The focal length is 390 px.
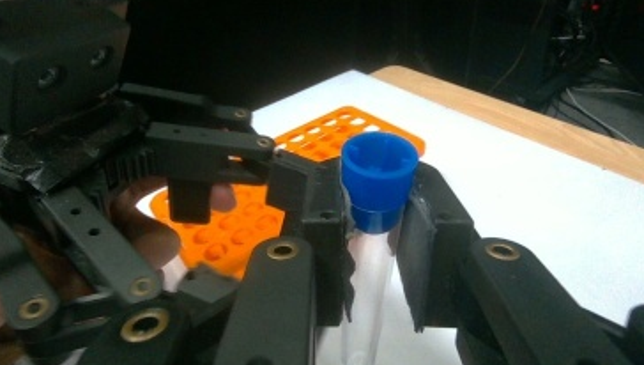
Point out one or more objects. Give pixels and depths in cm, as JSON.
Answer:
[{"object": "blue-capped test tube", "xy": [374, 252], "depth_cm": 8.5}]

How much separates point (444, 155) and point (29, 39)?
391mm

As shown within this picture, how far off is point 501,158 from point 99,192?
1.293ft

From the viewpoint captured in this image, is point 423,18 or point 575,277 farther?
point 423,18

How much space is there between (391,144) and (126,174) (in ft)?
0.38

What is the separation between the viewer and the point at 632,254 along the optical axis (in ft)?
0.99

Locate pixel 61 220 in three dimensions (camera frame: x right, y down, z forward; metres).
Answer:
(-0.064, 0.009, 0.096)

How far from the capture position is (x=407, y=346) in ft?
0.88

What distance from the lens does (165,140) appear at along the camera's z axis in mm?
145

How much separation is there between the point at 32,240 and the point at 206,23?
3.375ft

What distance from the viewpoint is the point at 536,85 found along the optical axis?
154.0 cm

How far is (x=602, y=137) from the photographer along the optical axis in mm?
455

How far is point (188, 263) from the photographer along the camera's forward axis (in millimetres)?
286

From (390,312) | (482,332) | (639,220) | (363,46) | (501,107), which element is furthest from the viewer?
(363,46)

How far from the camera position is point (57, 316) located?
93 mm

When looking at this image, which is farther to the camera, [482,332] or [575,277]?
[575,277]

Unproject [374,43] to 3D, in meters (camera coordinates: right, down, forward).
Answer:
(0.215, -0.571, 1.556)

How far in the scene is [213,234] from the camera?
31.0cm
